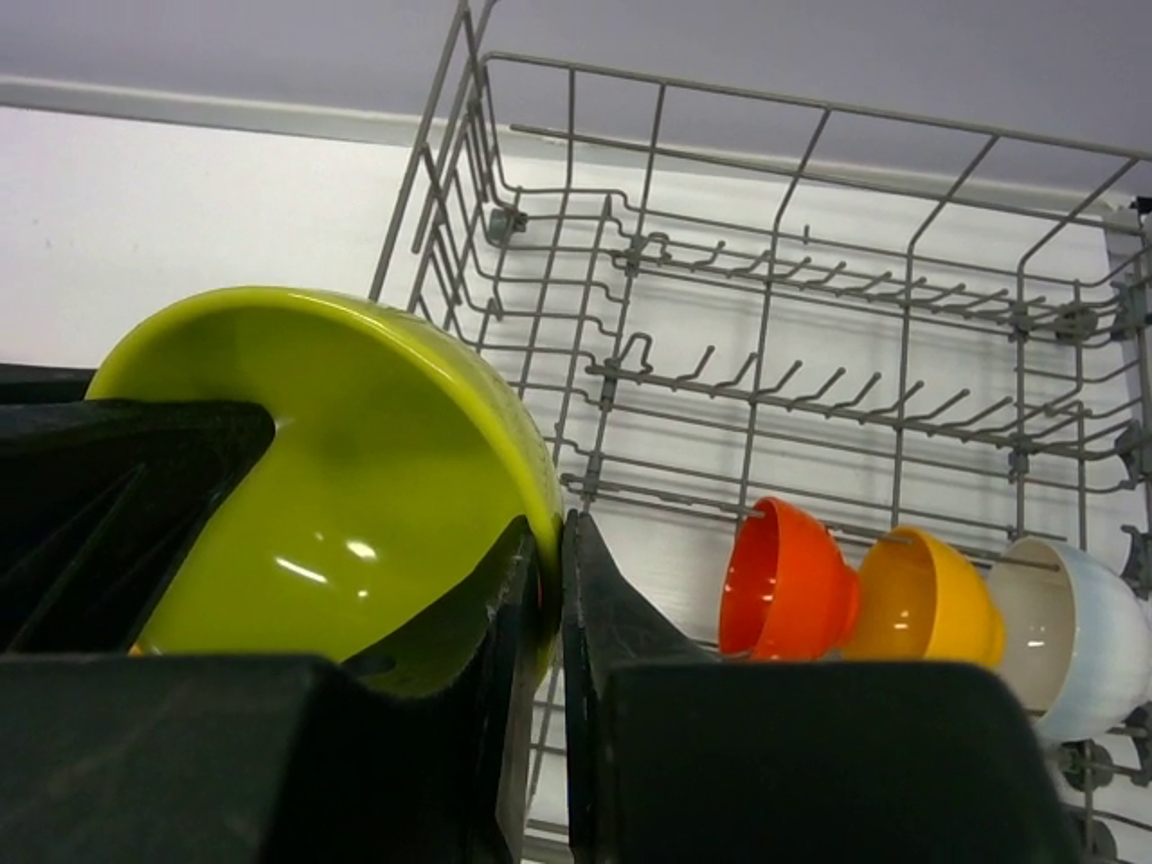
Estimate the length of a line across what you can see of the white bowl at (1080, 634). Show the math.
Actual size ≈ 11.3 cm
Edge pixels: (1011, 543), (1122, 720)
Apparent size = √((1122 - 1011)² + (720 - 543)²) = 209 px
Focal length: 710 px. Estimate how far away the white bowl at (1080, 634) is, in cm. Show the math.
Depth = focal length × actual size / apparent size = 710 × 11.3 / 209 = 38.4 cm
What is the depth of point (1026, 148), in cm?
58.9
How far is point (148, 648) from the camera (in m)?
0.170
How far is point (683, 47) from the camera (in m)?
0.539
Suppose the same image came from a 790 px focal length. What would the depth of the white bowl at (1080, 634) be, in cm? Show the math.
Depth = focal length × actual size / apparent size = 790 × 11.3 / 209 = 42.7 cm
